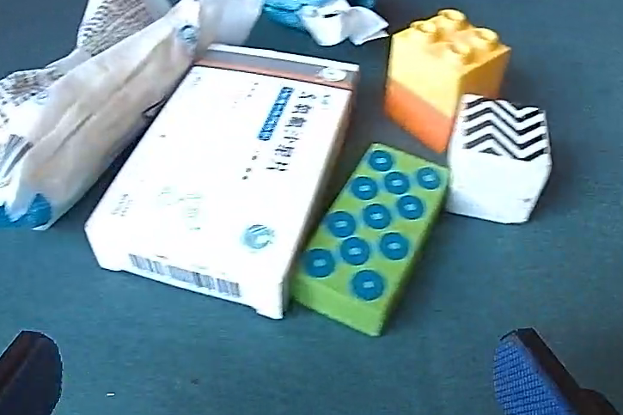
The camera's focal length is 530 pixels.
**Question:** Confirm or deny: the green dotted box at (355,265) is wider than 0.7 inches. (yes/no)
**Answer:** yes

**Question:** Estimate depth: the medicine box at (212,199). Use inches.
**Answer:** 6.2

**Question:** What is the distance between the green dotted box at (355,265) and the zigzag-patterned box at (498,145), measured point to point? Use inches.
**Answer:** 2.4

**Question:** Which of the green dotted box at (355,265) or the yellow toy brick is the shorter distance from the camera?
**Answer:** green dotted box

